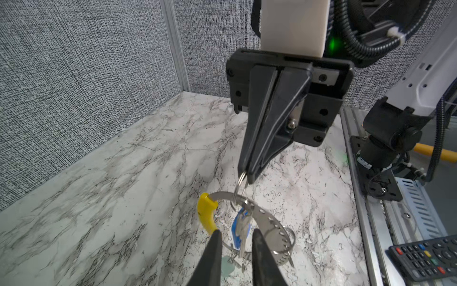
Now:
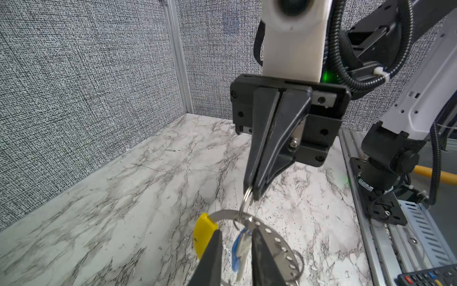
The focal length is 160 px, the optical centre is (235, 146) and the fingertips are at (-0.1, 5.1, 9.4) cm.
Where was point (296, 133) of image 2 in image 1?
[294, 114]
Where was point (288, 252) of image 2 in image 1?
[280, 229]
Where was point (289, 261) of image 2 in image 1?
[282, 236]
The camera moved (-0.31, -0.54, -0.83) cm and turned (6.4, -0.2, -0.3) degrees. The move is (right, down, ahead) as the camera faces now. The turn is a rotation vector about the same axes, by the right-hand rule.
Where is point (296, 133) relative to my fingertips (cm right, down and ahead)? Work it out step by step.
Same point in image 1: (294, 114)
Lens distortion: small
Without the rotation = (294, 114) rotated by (-6.4, 0.2, 0.3) degrees = (294, 133)
Parallax in x = 294 - 296 = -2 px, too small to triangulate
Estimated depth ~ 14.0 cm
Right of the camera = (x - centre x) * depth / focal length = (296 - 235) * 14.0 / 160 = 5.3 cm
Down from the camera = (y - centre y) * depth / focal length = (133 - 146) * 14.0 / 160 = -1.1 cm
Offset = (right, down, depth) - fingertips = (5.3, -1.1, 14.0) - (-0.1, 5.1, 9.4) = (5.4, -6.2, 4.6) cm
Between the fingers? no
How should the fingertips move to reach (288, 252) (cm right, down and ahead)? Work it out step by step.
Same point in image 1: (280, 229)
Lens distortion: small
Without the rotation = (280, 229) rotated by (-6.4, 0.2, 0.3) degrees = (283, 254)
Parallax in x = 283 - 288 = -5 px, too small to triangulate
Estimated depth ~ 11.6 cm
Right of the camera ~ 3.9 cm
Down from the camera ~ 7.1 cm
Offset = (right, down, depth) - fingertips = (3.9, 7.1, 11.6) - (-0.1, 5.1, 9.4) = (4.0, 2.0, 2.2) cm
Between the fingers? no
